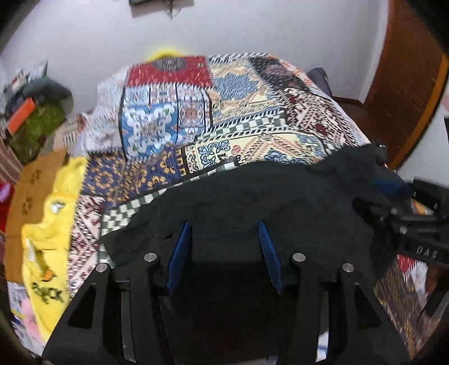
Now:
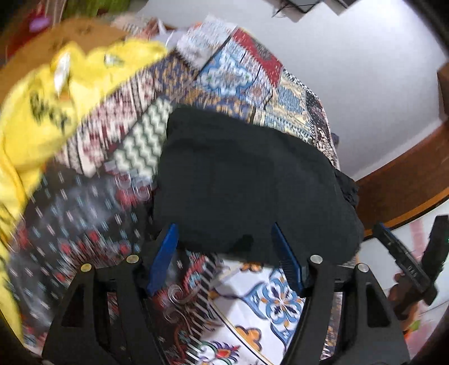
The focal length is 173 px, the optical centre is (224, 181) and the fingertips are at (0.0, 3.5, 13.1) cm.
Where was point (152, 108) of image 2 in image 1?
[103, 229]
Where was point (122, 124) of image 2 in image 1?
[90, 265]
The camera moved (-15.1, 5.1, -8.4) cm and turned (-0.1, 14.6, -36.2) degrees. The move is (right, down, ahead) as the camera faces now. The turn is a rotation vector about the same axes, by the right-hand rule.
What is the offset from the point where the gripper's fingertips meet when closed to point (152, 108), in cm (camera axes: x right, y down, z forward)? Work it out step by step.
Same point in image 1: (103, 229)
Lens distortion: too large to triangulate
Estimated depth ≈ 26.2 cm
Right of the camera ≈ -12.5 cm
Down from the camera ≈ -12.7 cm
Offset = (right, down, depth) - fingertips = (-12.5, -12.7, 26.2) - (0.0, 3.5, 13.1) = (-12.5, -16.2, 13.1) cm
Between the fingers? no
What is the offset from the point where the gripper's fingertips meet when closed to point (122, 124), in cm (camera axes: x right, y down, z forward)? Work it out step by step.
Same point in image 1: (90, 265)
Lens distortion: too large to triangulate
Estimated depth ≈ 20.9 cm
Right of the camera ≈ -14.9 cm
Down from the camera ≈ -8.2 cm
Offset = (right, down, depth) - fingertips = (-14.9, -8.2, 20.9) - (0.0, 3.5, 13.1) = (-14.9, -11.7, 7.8) cm
Between the fingers? no
